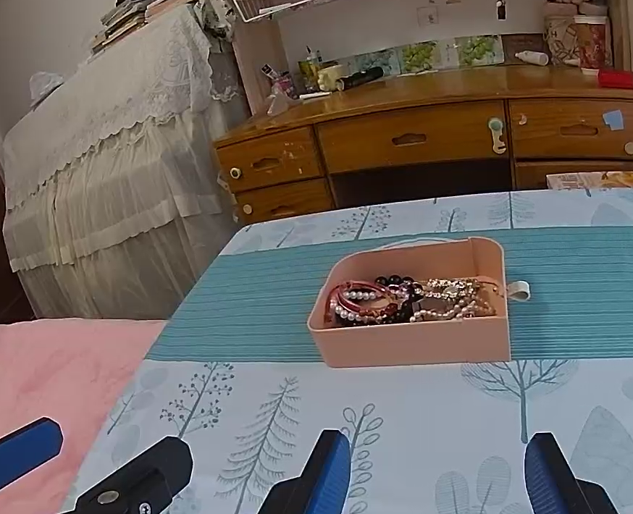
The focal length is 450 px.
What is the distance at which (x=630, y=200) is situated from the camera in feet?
1.777

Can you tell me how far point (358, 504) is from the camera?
303 millimetres

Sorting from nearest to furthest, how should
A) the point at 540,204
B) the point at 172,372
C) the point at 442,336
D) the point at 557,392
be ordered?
the point at 557,392, the point at 442,336, the point at 172,372, the point at 540,204

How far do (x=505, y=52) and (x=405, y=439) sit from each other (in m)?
1.491

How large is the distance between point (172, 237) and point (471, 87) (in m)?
1.100

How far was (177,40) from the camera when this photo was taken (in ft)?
4.575

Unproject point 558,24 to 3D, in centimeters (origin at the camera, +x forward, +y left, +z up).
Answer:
(118.1, -71.5, 80.9)

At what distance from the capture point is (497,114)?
1.027 m

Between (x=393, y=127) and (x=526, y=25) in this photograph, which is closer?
(x=393, y=127)

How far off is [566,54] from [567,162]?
1.604 feet

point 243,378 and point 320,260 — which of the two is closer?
point 243,378

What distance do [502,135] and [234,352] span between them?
880 millimetres

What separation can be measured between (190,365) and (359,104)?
3.013ft

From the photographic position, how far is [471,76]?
1241mm

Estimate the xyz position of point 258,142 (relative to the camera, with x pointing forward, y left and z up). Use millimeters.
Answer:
(1342, 187, 348)

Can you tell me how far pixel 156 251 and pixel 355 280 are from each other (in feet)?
4.210

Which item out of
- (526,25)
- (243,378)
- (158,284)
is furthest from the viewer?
(158,284)

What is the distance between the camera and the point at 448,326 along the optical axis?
1.253ft

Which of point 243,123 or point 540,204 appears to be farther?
point 243,123

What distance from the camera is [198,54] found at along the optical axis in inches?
55.36

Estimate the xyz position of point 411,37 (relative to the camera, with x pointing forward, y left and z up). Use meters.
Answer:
(1.507, -0.298, 0.828)

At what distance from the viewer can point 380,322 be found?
44.0 centimetres

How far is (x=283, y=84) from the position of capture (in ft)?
4.926
